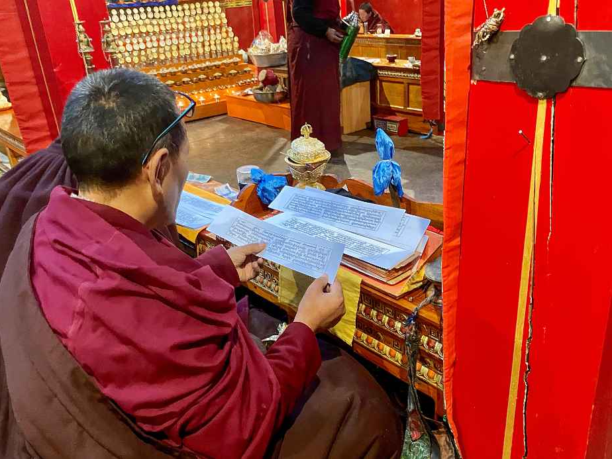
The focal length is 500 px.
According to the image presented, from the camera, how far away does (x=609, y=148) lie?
2.34ft

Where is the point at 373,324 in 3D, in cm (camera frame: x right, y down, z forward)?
(17, 24, 127)

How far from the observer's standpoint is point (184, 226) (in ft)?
5.85

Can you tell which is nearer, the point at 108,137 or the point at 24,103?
the point at 108,137

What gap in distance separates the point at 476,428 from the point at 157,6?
610 cm

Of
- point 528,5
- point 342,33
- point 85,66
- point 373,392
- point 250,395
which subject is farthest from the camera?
point 342,33

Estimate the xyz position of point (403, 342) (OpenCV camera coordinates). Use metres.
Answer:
(0.24, 0.27, 1.21)

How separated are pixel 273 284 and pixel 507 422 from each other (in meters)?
0.73

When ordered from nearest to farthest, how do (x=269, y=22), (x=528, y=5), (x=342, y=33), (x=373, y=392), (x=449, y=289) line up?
(x=528, y=5) → (x=449, y=289) → (x=373, y=392) → (x=342, y=33) → (x=269, y=22)

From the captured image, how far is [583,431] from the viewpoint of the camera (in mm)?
896

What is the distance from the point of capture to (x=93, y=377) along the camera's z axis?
0.80 metres

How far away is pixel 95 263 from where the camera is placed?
80 centimetres

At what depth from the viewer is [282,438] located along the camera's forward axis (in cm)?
108

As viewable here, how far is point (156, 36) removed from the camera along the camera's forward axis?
6.00 meters

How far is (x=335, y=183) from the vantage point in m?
1.84

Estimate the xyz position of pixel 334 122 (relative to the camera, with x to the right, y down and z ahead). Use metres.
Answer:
(0.24, -0.89, 4.19)

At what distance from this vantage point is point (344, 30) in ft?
12.2

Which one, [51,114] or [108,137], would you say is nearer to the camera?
[108,137]

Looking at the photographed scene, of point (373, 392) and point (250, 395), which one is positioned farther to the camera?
point (373, 392)

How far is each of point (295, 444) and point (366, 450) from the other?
0.19 m

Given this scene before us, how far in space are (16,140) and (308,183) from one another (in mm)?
2817

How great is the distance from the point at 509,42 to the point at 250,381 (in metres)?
0.71

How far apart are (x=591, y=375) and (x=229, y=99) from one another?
581cm
